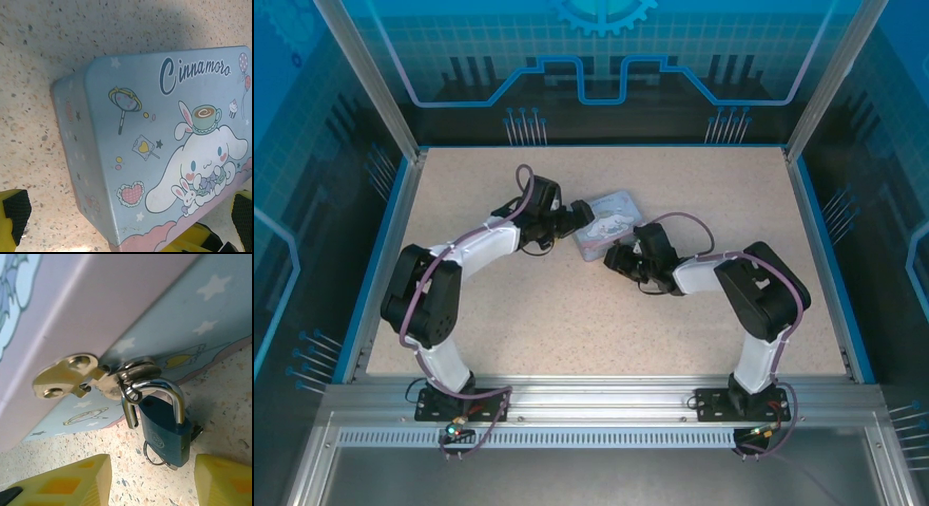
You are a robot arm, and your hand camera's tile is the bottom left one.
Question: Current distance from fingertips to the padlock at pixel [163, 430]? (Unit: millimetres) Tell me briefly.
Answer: The gap between the jaw tips and the padlock at pixel [163, 430] is about 24 millimetres.

